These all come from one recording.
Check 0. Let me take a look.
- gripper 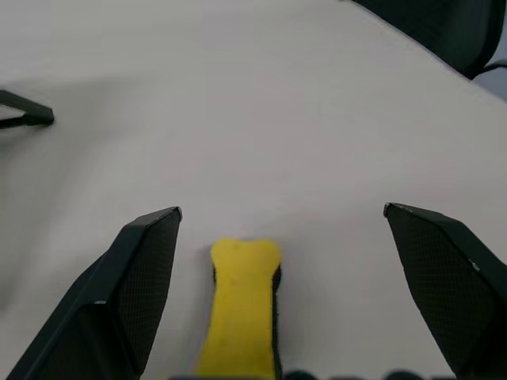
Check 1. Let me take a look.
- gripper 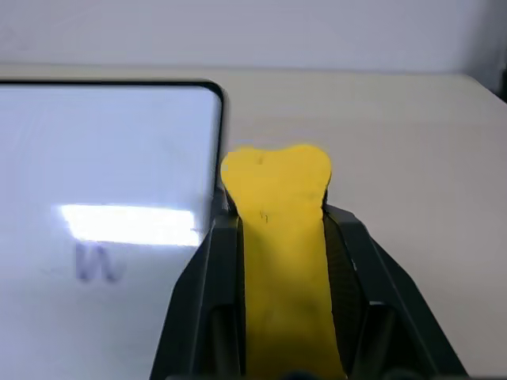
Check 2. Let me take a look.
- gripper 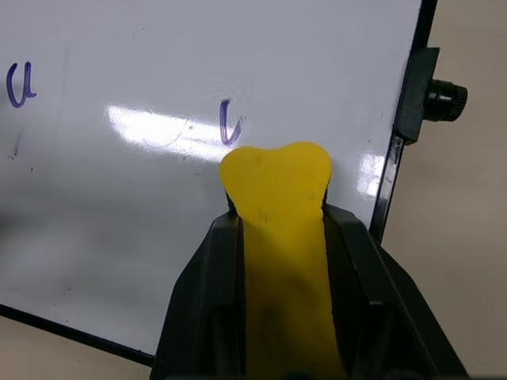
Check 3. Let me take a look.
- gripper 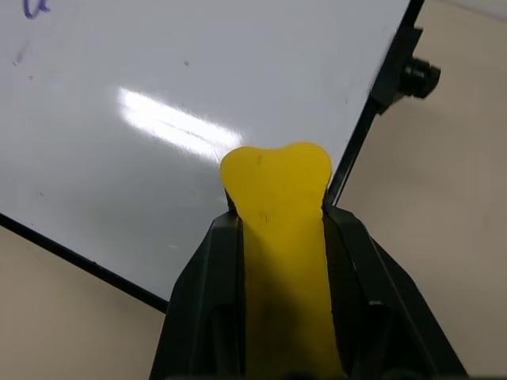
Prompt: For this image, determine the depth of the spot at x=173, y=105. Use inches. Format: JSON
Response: {"result_in": 5.0}

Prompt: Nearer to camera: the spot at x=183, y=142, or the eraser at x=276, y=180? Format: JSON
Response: {"result": "eraser at x=276, y=180"}

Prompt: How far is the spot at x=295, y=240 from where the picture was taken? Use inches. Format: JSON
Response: {"result_in": 3.6}

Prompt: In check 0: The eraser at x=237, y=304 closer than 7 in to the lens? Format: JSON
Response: {"result": true}

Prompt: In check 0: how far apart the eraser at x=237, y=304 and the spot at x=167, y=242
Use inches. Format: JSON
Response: {"result_in": 1.9}

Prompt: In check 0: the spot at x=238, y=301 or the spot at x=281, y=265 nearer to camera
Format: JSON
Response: {"result": "spot at x=238, y=301"}

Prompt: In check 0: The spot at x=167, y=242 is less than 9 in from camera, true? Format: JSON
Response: {"result": true}

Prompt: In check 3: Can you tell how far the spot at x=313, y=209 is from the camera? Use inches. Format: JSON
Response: {"result_in": 3.7}

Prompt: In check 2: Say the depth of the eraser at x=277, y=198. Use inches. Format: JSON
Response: {"result_in": 3.8}

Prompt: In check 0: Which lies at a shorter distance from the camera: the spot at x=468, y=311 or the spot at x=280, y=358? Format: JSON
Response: {"result": "spot at x=468, y=311"}

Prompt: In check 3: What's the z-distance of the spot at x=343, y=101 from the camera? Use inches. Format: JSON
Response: {"result_in": 4.8}

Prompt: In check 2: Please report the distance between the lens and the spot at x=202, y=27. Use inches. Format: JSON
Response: {"result_in": 4.9}

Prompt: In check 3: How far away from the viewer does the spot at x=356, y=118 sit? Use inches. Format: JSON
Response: {"result_in": 4.8}

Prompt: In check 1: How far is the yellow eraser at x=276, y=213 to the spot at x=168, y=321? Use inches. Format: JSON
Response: {"result_in": 1.8}

